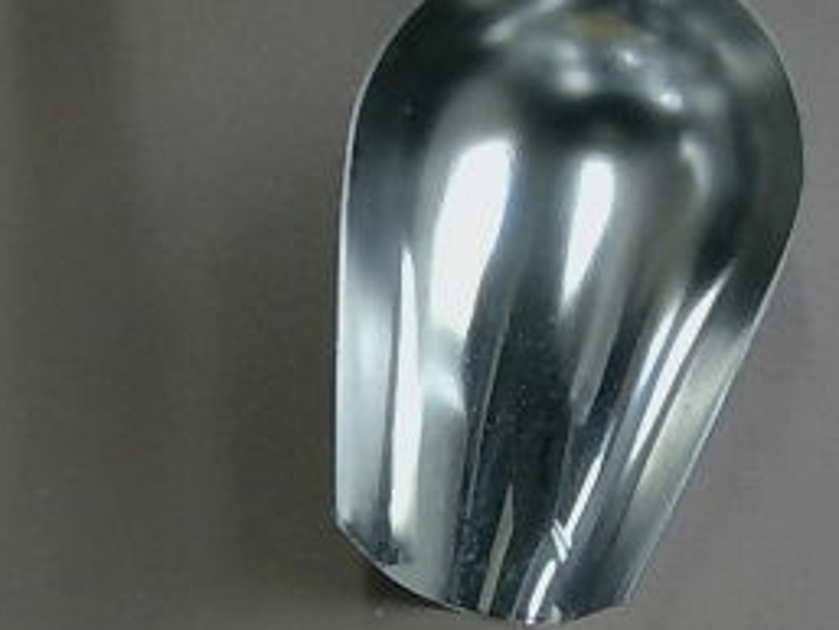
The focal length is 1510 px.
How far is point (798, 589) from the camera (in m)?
0.346
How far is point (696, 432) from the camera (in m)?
0.321
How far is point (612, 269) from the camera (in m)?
0.329
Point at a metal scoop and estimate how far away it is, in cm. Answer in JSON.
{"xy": [563, 308], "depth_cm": 33.1}
